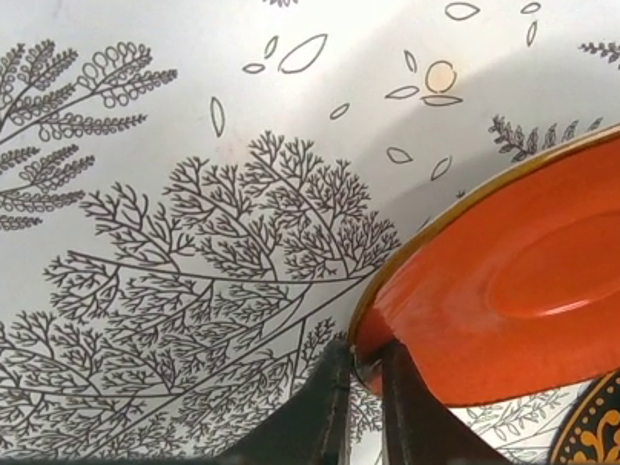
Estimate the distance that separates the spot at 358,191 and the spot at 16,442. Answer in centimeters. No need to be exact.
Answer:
The distance is about 9 centimeters.
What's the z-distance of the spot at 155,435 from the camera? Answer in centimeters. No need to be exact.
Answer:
I'd estimate 15 centimeters.
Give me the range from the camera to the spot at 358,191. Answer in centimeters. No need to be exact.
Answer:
It's 14 centimeters away.
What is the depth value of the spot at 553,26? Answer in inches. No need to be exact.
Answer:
5 inches.
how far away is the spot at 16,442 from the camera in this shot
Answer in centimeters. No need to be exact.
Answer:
The depth is 14 centimeters.
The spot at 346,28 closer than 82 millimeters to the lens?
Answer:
No.
